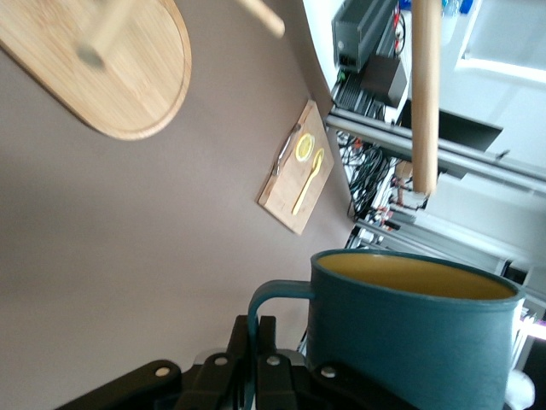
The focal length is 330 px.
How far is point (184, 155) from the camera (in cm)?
41.0
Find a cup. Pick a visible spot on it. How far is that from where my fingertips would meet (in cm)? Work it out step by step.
Where the fingertips would meet: pixel (254, 333), depth: about 16.4 cm
Cup: pixel (423, 325), depth: about 10.4 cm
Ahead = object depth - fingertip depth = 10.4 - 16.4 = -6.0 cm
Right of the fingertips: about 5.7 cm
Down from the fingertips: about -2.5 cm
Straight-line distance = sqrt(ahead^2 + right^2 + down^2) = sqrt((-6.0)^2 + 5.7^2 + (-2.5)^2) = 8.6 cm
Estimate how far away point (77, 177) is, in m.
0.29
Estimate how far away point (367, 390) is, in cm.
9.9
